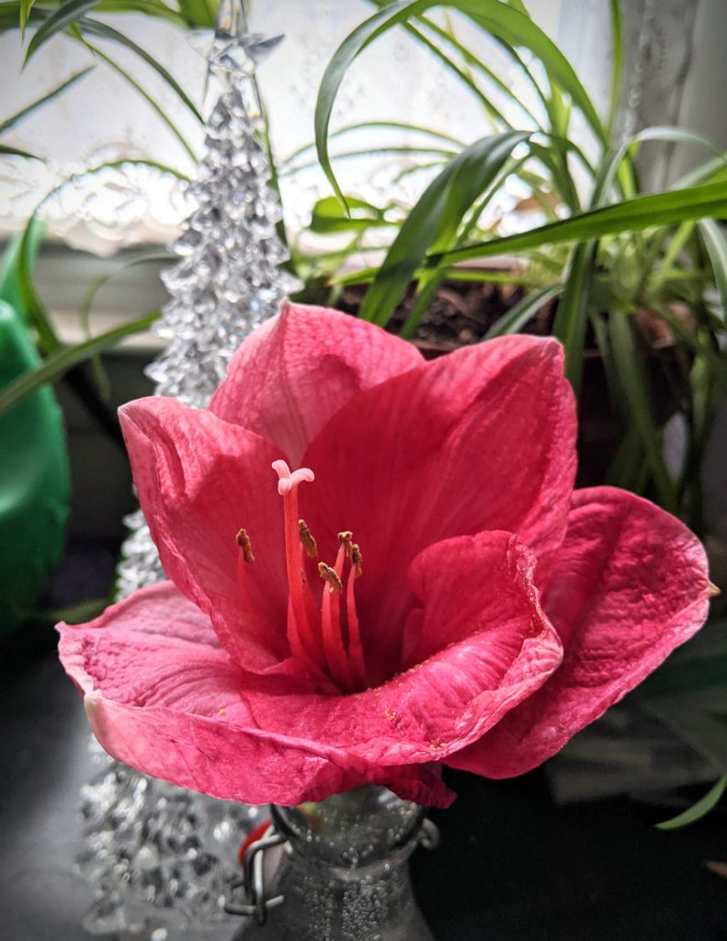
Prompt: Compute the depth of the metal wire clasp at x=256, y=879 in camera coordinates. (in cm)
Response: 36.3 cm

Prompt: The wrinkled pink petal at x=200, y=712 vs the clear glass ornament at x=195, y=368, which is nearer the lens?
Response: the wrinkled pink petal

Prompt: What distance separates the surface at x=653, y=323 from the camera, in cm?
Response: 48.3 cm

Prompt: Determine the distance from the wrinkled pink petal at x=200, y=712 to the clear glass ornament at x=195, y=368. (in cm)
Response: 13.0 cm

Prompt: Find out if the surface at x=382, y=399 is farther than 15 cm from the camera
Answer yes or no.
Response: yes

